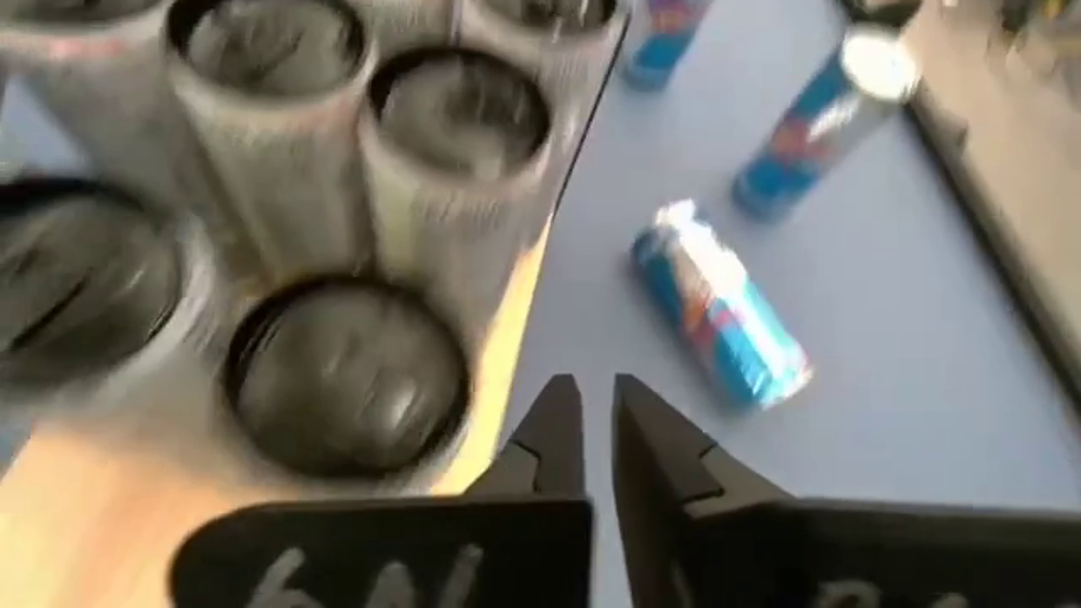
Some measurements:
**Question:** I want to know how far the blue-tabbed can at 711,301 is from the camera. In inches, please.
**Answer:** From the lens, the blue-tabbed can at 711,301 is about 13.4 inches away.

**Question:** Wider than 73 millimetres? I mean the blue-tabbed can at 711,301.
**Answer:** No

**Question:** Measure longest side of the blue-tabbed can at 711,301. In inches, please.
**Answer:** The span of the blue-tabbed can at 711,301 along its longest direction is 5.4 inches.

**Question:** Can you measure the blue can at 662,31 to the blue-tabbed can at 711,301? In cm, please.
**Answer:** The distance of the blue can at 662,31 from the blue-tabbed can at 711,301 is about 22.7 centimetres.

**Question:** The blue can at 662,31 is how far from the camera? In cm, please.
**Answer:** Measured from the camera, the blue can at 662,31 is 42.2 centimetres away.

